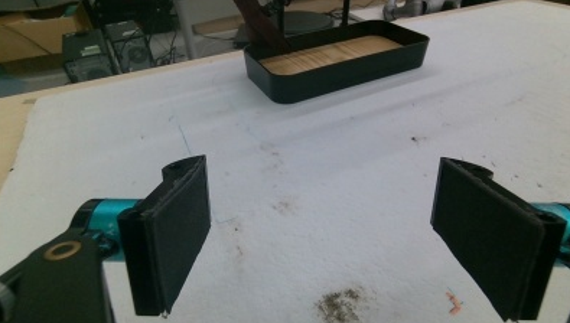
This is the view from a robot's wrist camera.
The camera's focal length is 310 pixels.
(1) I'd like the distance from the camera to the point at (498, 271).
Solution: 0.072 metres
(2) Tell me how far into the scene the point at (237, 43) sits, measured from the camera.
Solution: 2.189 metres
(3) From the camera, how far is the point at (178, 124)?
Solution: 0.290 metres
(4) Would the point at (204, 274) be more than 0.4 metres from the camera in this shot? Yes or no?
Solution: No
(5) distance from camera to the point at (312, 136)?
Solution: 0.267 metres
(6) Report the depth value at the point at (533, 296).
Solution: 0.065 metres
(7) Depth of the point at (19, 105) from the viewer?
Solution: 0.358 metres
